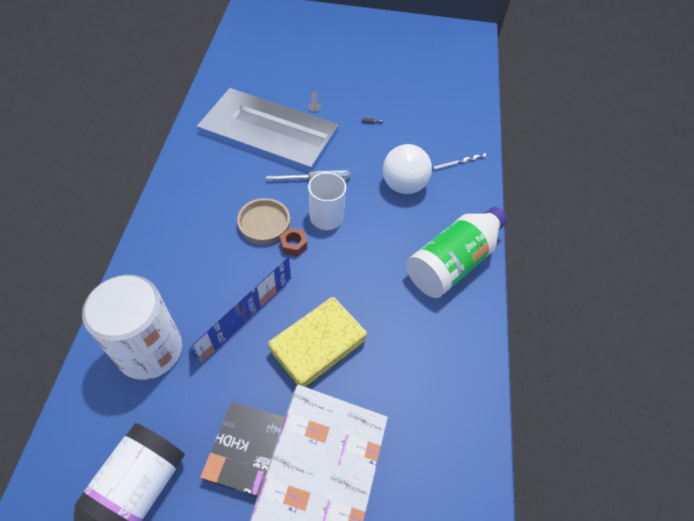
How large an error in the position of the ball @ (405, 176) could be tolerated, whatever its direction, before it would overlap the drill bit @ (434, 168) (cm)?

around 2.8 centimetres

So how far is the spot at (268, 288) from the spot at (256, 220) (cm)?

around 12.2 centimetres

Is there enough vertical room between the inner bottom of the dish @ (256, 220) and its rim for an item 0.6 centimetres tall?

yes

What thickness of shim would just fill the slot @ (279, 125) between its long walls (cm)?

around 3.0 centimetres

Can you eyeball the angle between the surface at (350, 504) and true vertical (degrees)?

around 78°

